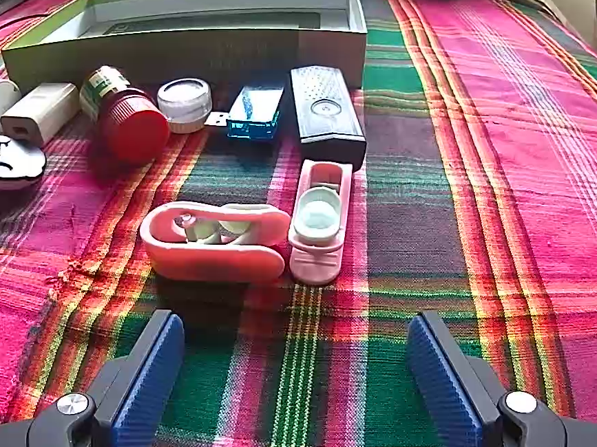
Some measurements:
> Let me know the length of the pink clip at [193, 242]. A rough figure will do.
42 mm
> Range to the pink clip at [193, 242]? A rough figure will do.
137 mm
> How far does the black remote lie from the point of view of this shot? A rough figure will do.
167 mm
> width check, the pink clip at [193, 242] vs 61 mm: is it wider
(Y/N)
N
